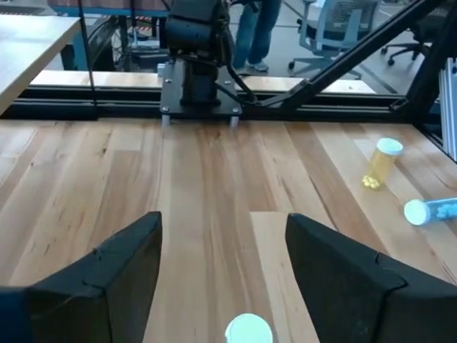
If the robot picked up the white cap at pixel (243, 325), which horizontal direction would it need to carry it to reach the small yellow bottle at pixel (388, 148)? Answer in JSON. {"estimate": "right"}
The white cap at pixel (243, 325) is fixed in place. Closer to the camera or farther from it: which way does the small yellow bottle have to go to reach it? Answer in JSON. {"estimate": "closer"}
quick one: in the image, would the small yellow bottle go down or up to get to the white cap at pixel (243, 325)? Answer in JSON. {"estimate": "down"}
